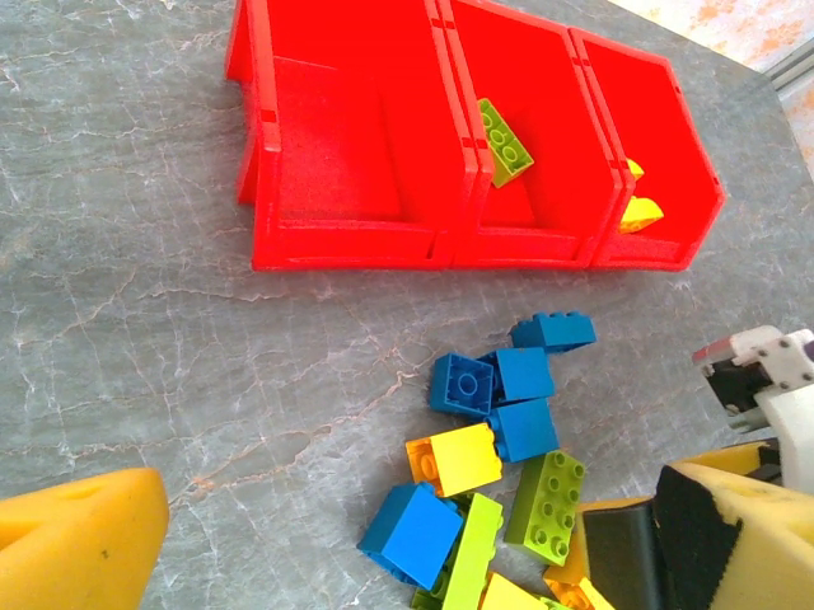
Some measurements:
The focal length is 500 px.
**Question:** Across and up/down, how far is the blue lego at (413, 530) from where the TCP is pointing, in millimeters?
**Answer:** Right by 4 mm / down by 135 mm.

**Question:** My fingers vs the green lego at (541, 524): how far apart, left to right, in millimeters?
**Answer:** Right by 79 mm.

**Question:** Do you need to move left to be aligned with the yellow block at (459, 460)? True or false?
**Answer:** False.

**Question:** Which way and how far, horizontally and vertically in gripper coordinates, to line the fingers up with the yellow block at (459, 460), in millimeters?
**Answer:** Right by 29 mm / down by 121 mm.

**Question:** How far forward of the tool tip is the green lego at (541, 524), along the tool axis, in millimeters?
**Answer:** Roughly 140 mm.

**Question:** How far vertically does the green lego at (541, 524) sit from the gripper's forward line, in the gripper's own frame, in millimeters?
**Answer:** Down by 171 mm.

